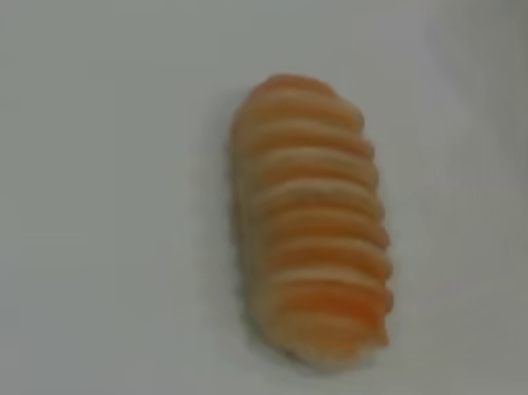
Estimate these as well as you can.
Tell me the width of the orange-golden ridged bread roll in the real world.
0.062 metres
Estimate the camera's range to the orange-golden ridged bread roll.
0.520 metres
